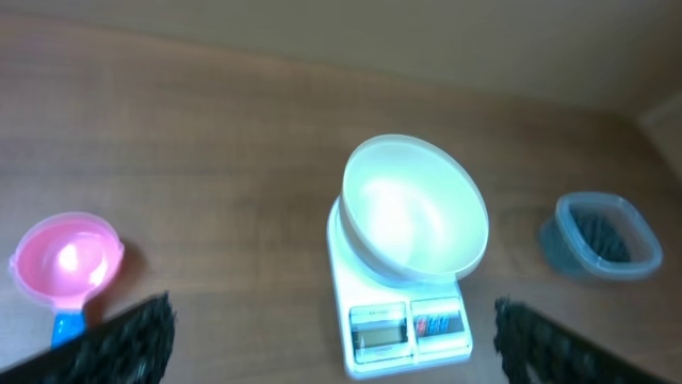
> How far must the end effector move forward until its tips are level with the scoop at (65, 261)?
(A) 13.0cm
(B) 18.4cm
(B)
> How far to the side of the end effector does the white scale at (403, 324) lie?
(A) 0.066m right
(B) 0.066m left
(A)
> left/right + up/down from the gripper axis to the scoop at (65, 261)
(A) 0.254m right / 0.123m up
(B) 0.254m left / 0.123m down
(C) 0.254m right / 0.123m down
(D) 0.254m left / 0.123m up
(B)
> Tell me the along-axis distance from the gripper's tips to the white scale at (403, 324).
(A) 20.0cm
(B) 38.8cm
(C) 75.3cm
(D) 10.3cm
(A)
